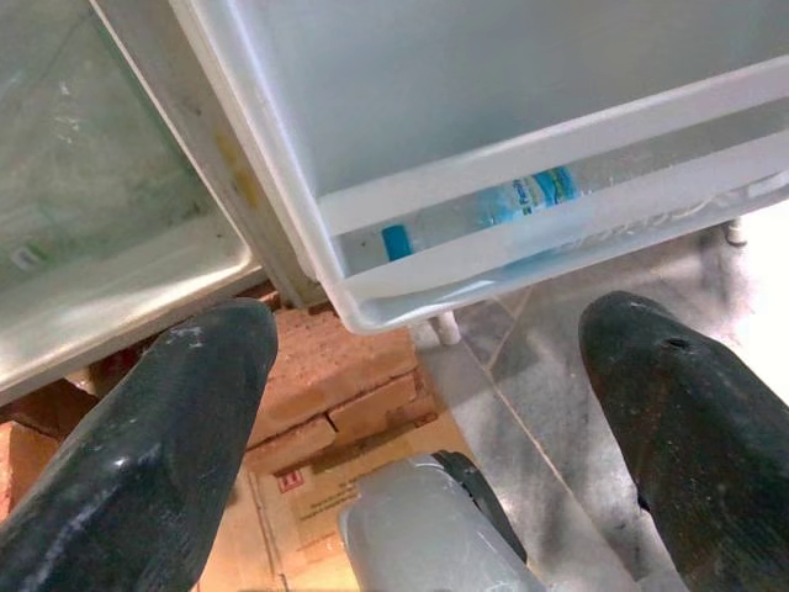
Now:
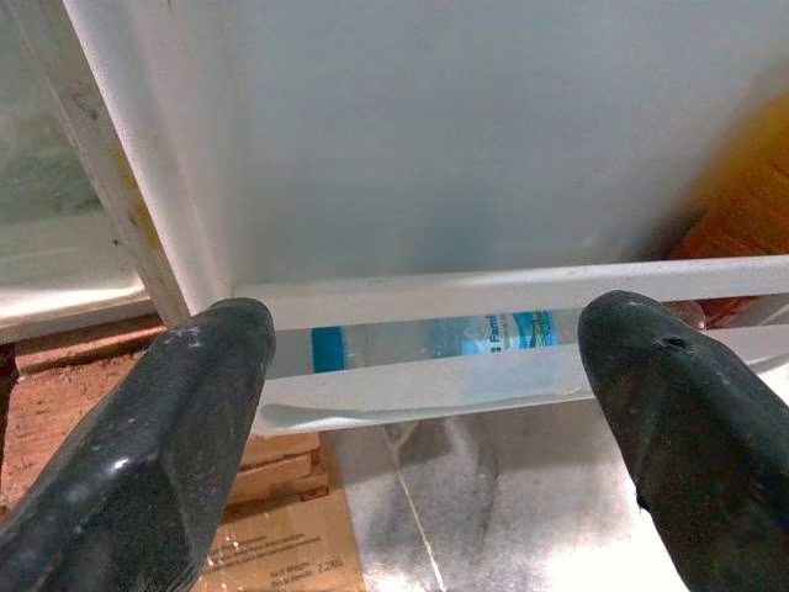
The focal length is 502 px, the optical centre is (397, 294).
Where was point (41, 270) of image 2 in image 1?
[172, 269]
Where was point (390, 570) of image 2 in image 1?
[506, 468]
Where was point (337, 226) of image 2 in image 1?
[379, 158]
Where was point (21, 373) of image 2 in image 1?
hidden
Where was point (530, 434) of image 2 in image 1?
hidden
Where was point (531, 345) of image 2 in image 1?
[556, 202]
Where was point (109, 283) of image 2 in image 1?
[222, 265]
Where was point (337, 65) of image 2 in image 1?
[345, 29]
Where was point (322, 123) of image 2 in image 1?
[346, 76]
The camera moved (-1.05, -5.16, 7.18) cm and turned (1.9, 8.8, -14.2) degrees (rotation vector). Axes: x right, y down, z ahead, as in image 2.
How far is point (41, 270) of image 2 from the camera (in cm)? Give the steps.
Match in image 1: (172, 269)
Lens distortion: small
Corrected for the turn = (172, 269) rotated by (-1.9, -8.8, 14.2) degrees = (86, 215)
Parallax in y = 215 - 270 = -55 px
Pixels from centre = 215 - 294 = -79 px
Depth = (focal length * move down - pixels from centre * move ahead) / parallax = (502 * (-5.16) - (-79) * 7.18) / (-55) = (-2590.32 - (-567.22)) / (-55) = -2023.1 / (-55) = 36.8 cm
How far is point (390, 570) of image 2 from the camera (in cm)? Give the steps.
Match in image 1: (506, 468)
Lens distortion: small
Corrected for the turn = (506, 468) rotated by (-1.9, -8.8, 14.2) degrees = (381, 496)
Parallax in y = 496 - 570 = -74 px
Pixels from centre = 496 - 294 = 202 px
Depth = (focal length * move down - pixels from centre * move ahead) / parallax = (502 * (-5.16) - 202 * 7.18) / (-74) = (-2590.32 - 1450.36) / (-74) = -4040.68 / (-74) = 54.6 cm
